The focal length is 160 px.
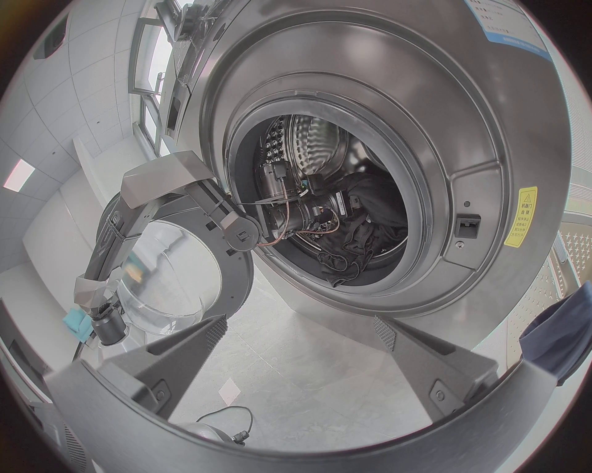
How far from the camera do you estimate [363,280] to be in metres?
0.26

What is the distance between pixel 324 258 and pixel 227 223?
0.23 metres

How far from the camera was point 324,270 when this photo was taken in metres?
0.34

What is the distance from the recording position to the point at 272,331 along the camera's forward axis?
24.02 inches

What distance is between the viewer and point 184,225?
0.30 meters

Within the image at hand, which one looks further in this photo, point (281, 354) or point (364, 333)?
point (281, 354)

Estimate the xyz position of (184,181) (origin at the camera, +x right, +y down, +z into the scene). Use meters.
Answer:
(-0.155, -0.076, 0.188)

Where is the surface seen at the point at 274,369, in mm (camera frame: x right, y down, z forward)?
(-78, 480, 470)

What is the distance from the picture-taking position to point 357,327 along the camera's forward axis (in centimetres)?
35.8

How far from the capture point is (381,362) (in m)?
0.36

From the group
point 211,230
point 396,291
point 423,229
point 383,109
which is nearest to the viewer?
point 383,109

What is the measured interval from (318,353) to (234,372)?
1.184 ft

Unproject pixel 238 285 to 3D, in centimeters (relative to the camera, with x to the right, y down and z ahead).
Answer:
(-15.4, 13.1, 39.9)

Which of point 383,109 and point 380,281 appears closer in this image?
point 383,109

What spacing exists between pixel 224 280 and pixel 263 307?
0.43m

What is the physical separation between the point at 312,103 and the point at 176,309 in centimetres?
54.5

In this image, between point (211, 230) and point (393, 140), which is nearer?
point (393, 140)

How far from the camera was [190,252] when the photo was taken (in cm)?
31.8

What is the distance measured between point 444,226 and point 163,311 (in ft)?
2.04

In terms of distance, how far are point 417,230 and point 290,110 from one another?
162 millimetres

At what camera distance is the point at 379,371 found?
1.122 feet

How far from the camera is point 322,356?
452 millimetres

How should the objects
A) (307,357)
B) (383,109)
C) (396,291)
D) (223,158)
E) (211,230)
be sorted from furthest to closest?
(307,357) → (211,230) → (223,158) → (396,291) → (383,109)
